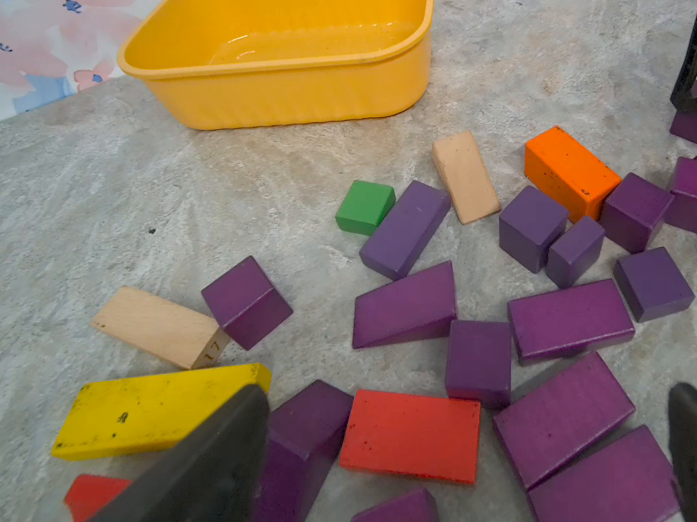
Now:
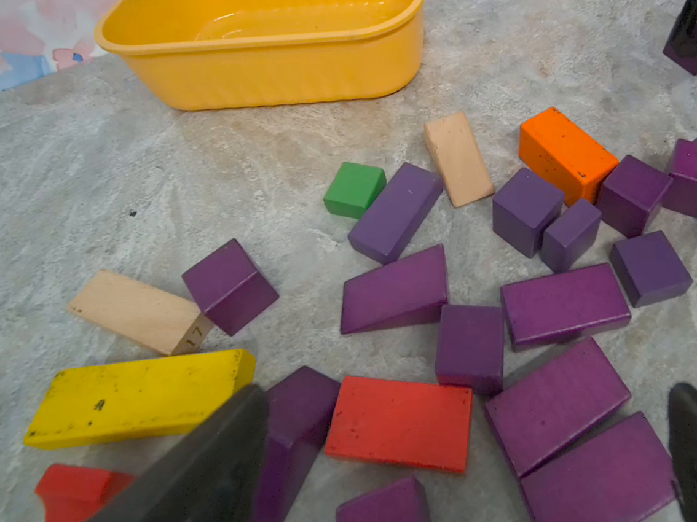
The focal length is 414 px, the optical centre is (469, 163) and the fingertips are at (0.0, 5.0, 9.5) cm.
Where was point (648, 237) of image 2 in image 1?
[651, 253]
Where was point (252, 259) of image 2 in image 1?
[267, 276]
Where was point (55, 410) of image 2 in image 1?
[80, 422]
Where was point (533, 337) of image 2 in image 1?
[539, 351]
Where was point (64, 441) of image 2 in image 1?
[89, 453]
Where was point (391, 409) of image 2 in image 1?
[402, 422]
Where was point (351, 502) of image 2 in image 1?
[364, 513]
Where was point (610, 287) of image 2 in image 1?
[614, 302]
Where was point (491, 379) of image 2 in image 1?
[499, 393]
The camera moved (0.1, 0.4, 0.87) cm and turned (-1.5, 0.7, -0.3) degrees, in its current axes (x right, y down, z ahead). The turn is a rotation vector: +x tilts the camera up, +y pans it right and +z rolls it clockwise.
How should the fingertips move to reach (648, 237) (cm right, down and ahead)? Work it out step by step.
Match in image 1: (651, 253)
Lens distortion: small
With the camera's turn undone = (651, 253) rotated by (1.5, -0.7, 0.3) degrees = (644, 242)
Disparity in y = 242 - 237 = 5 px, too small to triangulate
Depth by eye ≈ 22.5 cm
Right of the camera ≈ 9.7 cm
Down from the camera ≈ 3.8 cm
Offset = (right, down, depth) - fingertips = (9.7, 3.8, 22.5) - (0.0, 5.0, 9.5) = (9.7, -1.2, 13.0) cm
Is that point where the fingertips would close? no
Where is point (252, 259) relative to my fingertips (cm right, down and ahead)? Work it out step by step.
Match in image 1: (267, 276)
Lens distortion: small, but non-square pixels can throw off triangulation
Depth by eye ≈ 21.8 cm
Right of the camera ≈ -11.4 cm
Down from the camera ≈ 4.7 cm
Offset = (right, down, depth) - fingertips = (-11.4, 4.7, 21.8) - (0.0, 5.0, 9.5) = (-11.4, -0.3, 12.3) cm
Is that point where the fingertips would close? no
